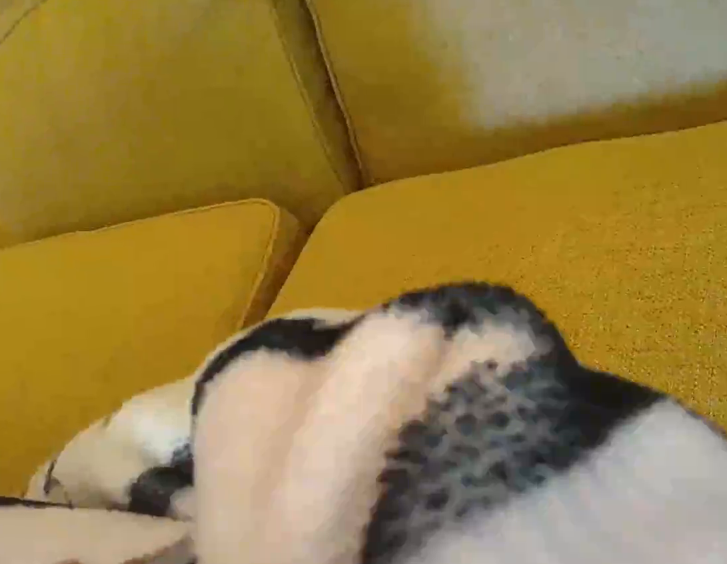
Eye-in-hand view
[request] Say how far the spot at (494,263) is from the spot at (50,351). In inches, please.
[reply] 17.0 inches
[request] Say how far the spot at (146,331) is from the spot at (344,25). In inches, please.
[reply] 12.7 inches
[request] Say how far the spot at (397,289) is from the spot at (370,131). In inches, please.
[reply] 9.5 inches
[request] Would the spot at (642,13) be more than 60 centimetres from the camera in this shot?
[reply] nope
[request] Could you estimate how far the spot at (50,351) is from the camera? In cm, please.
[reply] 59.4 centimetres
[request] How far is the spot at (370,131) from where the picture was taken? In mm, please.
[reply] 626 millimetres
